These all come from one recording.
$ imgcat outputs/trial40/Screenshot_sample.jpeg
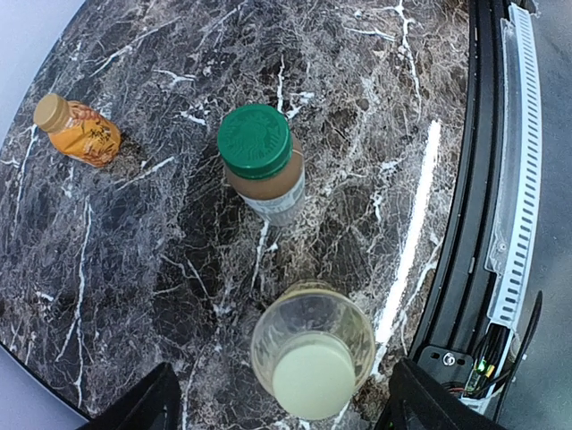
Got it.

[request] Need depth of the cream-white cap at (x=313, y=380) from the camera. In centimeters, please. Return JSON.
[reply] {"result_cm": 9.3}
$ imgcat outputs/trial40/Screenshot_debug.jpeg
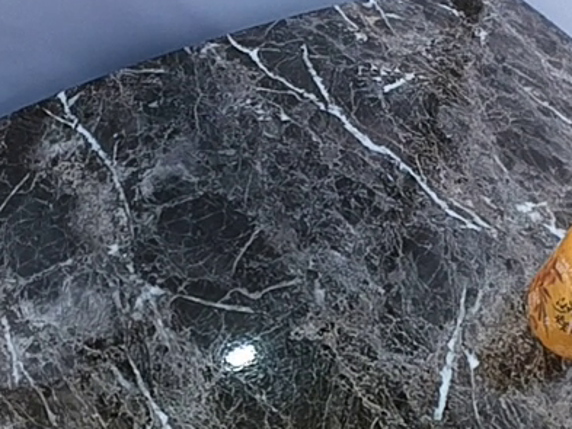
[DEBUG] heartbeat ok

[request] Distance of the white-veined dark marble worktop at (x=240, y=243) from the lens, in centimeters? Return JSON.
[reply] {"result_cm": 31.0}
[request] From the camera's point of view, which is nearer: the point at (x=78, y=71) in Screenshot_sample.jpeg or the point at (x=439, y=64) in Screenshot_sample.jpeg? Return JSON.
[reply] {"result": "point at (x=439, y=64) in Screenshot_sample.jpeg"}
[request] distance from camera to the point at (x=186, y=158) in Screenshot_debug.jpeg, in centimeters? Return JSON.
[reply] {"result_cm": 35.2}
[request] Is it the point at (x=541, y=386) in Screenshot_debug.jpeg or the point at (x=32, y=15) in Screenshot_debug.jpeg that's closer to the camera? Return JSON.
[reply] {"result": "point at (x=541, y=386) in Screenshot_debug.jpeg"}
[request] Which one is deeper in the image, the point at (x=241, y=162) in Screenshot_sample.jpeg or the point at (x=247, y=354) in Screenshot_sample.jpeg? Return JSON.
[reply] {"result": "point at (x=247, y=354) in Screenshot_sample.jpeg"}
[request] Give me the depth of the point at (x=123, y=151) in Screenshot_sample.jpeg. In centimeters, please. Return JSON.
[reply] {"result_cm": 35.2}
